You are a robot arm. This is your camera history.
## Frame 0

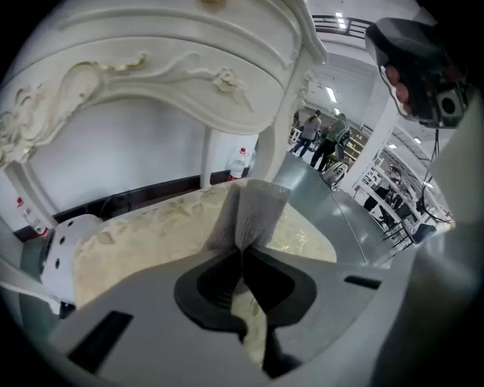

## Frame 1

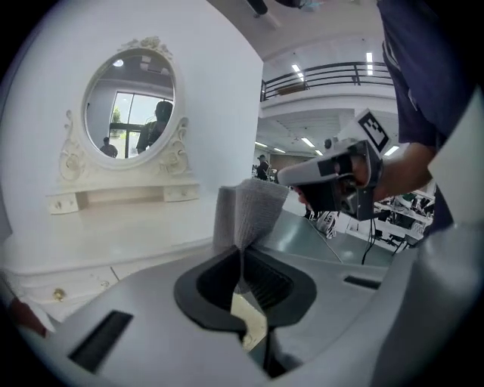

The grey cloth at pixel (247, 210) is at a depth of 103 mm.
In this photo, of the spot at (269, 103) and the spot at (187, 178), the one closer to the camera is the spot at (187, 178).
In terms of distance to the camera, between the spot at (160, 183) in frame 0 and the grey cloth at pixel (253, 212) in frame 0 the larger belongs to the spot at (160, 183) in frame 0.
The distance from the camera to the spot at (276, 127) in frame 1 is 3585 mm.
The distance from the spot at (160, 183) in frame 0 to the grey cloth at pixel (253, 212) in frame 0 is 636 mm.
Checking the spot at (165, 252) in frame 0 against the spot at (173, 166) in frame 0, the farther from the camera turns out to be the spot at (173, 166) in frame 0.
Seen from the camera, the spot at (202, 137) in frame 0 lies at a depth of 546 mm.
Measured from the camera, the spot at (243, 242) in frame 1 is 102 mm away.
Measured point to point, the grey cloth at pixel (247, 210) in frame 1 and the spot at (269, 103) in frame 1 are 3448 mm apart.
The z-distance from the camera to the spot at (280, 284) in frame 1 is 62 mm.
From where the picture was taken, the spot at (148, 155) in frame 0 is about 432 mm away.
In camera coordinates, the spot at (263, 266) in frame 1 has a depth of 76 mm.
